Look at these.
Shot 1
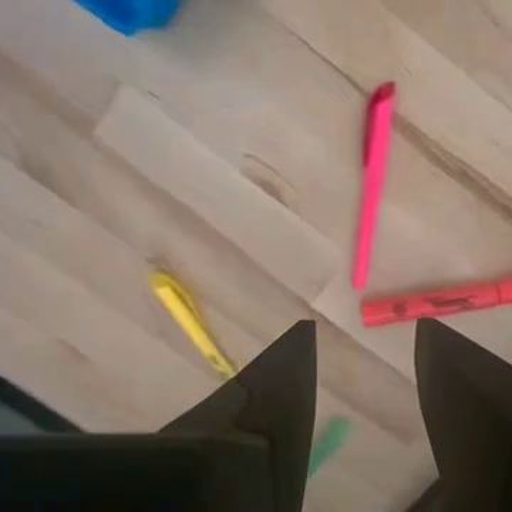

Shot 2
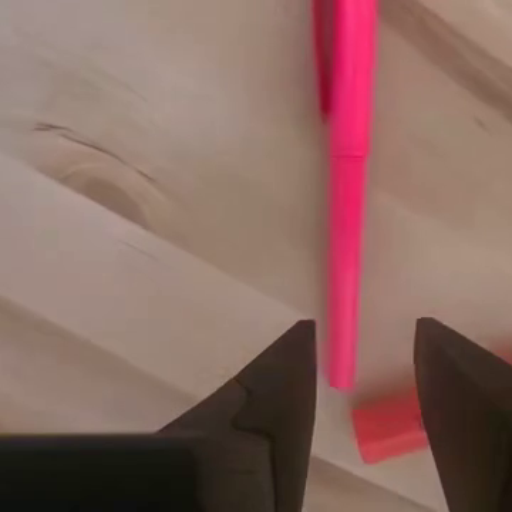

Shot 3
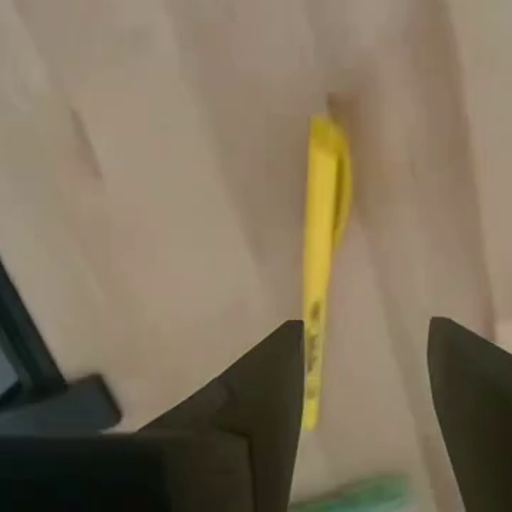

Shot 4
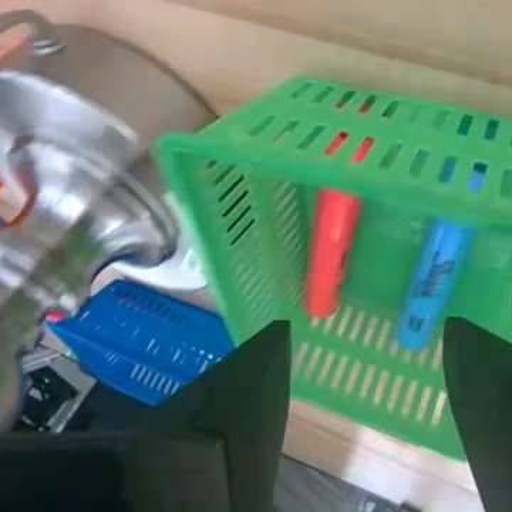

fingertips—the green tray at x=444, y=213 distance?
About 3.4 cm.
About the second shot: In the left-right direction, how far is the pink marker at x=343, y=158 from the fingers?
Left: 0.5 cm.
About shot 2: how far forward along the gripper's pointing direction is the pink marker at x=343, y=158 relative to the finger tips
About 3.8 cm.
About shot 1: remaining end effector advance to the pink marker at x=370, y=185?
About 21.4 cm.
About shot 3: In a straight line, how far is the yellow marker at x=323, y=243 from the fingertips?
About 7.8 cm.
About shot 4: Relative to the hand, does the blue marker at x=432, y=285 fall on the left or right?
Right.
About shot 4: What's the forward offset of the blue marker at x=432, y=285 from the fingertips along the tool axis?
About 6.5 cm.
